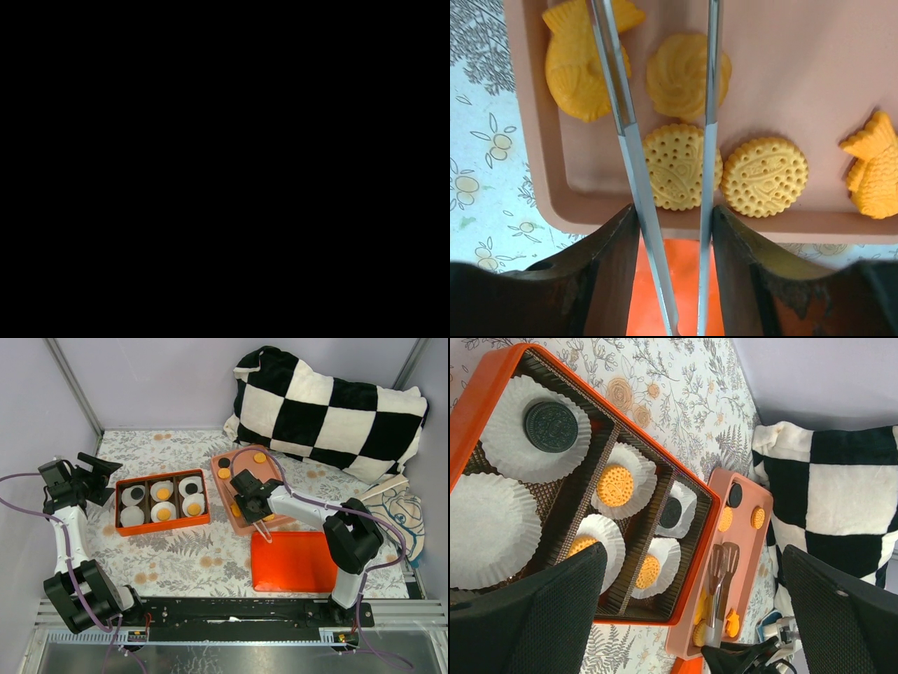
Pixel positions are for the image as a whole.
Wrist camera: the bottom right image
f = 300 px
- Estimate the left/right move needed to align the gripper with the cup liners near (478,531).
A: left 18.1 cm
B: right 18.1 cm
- A
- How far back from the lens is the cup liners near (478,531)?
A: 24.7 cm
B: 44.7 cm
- A
